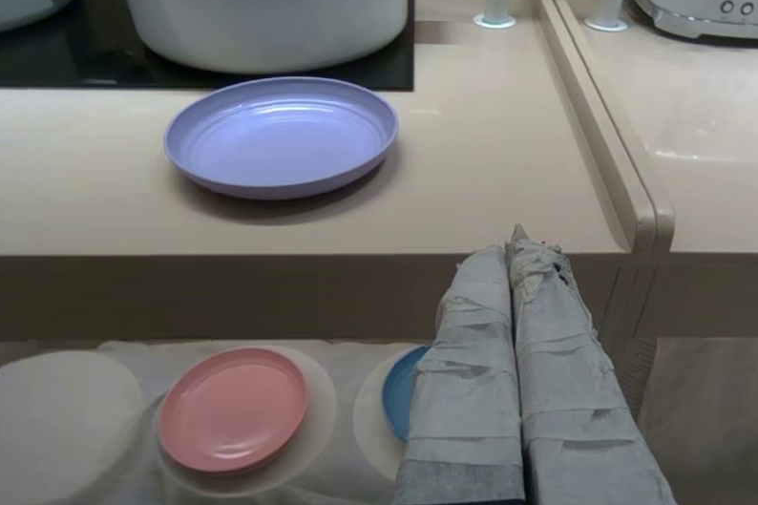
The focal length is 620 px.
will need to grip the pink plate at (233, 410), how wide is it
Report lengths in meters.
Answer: 0.196m wide.
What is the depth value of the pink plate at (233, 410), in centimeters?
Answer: It's 82.9cm away.
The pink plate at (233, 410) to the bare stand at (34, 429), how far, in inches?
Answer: Roughly 10.2in.
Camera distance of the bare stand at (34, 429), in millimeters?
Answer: Depth: 807mm.
